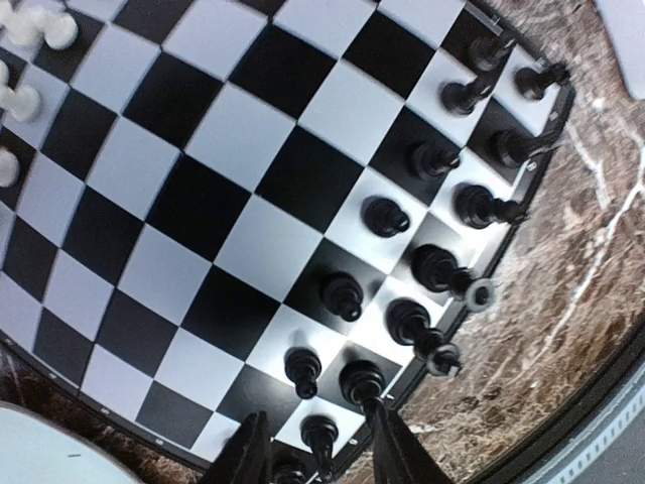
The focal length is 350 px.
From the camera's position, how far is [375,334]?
14.3 cm

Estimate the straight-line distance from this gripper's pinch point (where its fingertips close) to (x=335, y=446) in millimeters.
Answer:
74

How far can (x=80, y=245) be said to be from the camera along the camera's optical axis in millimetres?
124

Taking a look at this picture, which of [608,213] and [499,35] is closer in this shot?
[499,35]

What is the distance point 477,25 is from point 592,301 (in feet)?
0.60

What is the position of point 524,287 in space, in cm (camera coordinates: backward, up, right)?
(-16.6, -2.5, 11.7)

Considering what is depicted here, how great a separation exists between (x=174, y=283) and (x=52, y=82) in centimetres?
10.7

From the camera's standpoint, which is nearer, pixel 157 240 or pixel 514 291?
pixel 157 240

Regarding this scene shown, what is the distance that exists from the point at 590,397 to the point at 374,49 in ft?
0.93

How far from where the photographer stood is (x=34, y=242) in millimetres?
121

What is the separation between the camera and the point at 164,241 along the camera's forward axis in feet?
0.42

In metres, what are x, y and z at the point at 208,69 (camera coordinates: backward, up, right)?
(-0.119, 0.068, -0.041)

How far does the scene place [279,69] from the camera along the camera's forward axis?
0.399 ft

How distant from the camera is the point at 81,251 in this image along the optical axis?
124mm

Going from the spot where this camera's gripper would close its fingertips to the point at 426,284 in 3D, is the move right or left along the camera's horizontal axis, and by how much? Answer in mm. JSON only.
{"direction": "right", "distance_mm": 44}

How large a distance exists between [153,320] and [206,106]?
89 millimetres

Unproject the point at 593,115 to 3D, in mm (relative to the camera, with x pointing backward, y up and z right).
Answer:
(-155, 79, 173)

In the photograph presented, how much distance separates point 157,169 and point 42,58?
3.32 inches

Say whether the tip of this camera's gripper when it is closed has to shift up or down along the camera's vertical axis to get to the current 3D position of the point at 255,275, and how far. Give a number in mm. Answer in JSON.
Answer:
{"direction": "up", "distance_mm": 41}

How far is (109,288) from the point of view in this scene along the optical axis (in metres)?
0.13

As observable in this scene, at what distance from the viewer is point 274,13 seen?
0.12 m

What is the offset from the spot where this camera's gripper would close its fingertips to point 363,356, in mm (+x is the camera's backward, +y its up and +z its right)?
(-51, 5, 19)

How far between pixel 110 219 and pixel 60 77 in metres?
0.07

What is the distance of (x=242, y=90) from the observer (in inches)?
4.78
